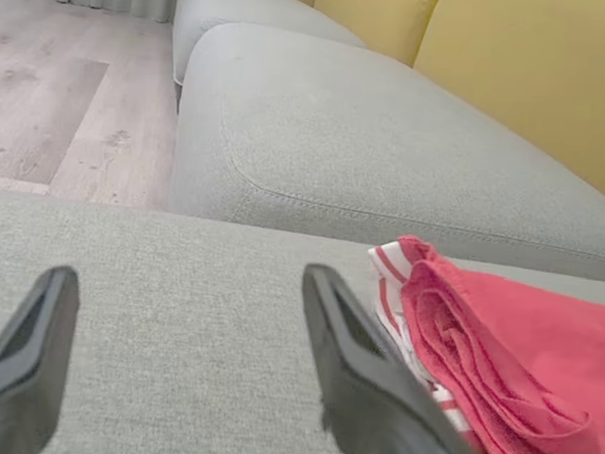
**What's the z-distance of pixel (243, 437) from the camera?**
Around 21.1 centimeters.

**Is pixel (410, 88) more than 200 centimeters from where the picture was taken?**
No.

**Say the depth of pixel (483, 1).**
Around 139.6 centimeters.

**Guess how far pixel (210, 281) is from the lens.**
Around 30.6 centimeters.

